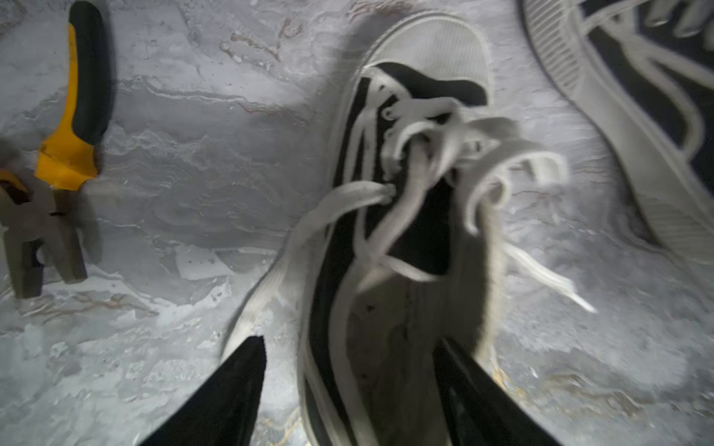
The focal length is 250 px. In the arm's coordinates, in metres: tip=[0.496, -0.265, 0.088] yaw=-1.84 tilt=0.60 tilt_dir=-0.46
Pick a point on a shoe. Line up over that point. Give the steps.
Shoe: pixel (626, 54)
Where the gripper would land: (338, 306)
Offset right in the image: about 0.169 m
Offset up in the image: about 0.143 m
Image right, in the arm's axes = (cos(yaw), sin(yaw)) = (cos(-1.84), sin(-1.84)) = (-0.266, -0.964)
Image up, in the arm's axes = (-sin(yaw), cos(yaw)) = (0.964, -0.266)
Move = offset right * image right + offset up * image up = 0.169 * (-0.266, -0.964) + 0.143 * (0.964, -0.266) = (0.093, -0.201) m
New position = tip + move = (0.496, -0.265) + (0.093, -0.201) = (0.589, -0.466) m
Distance to move = sqrt(0.093^2 + (-0.201)^2) = 0.221 m
Lined up already (within 0.02 m)? 0.221 >= 0.02, so no
